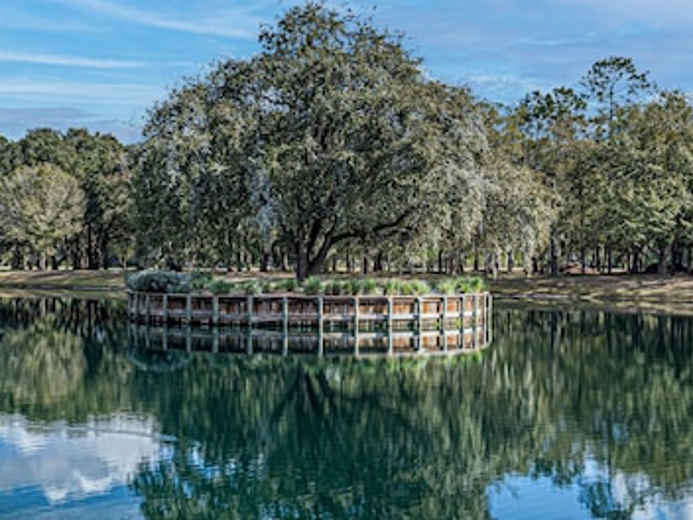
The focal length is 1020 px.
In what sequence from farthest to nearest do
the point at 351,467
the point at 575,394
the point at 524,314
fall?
the point at 524,314 > the point at 575,394 > the point at 351,467

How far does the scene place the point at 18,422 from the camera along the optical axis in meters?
29.0

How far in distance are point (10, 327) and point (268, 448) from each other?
38220 millimetres

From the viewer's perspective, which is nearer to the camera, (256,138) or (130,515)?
(130,515)

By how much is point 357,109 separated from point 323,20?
21.4 ft

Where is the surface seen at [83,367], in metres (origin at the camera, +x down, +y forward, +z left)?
(4.47, 41.49, 10.93)

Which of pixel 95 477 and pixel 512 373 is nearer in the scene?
pixel 95 477

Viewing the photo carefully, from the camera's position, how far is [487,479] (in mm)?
23617

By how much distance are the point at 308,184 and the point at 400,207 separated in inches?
200

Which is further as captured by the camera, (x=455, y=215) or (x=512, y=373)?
(x=455, y=215)

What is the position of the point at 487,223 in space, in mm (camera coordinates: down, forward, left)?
(-2089, 58897, -7970)

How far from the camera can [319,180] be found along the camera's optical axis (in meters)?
54.0

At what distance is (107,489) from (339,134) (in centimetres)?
3543

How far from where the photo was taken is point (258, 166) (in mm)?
52610

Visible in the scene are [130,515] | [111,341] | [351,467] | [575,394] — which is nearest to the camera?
[130,515]

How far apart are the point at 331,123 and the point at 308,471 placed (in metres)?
33.0

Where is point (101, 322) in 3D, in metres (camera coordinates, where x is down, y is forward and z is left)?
(4.02, 64.67, 15.86)

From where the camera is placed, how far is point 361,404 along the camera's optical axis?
33.5 m

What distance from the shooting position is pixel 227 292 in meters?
52.0

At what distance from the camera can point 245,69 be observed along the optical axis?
186 ft

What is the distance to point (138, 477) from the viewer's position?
22.6m

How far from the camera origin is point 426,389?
3698cm

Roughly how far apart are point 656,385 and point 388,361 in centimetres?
1128
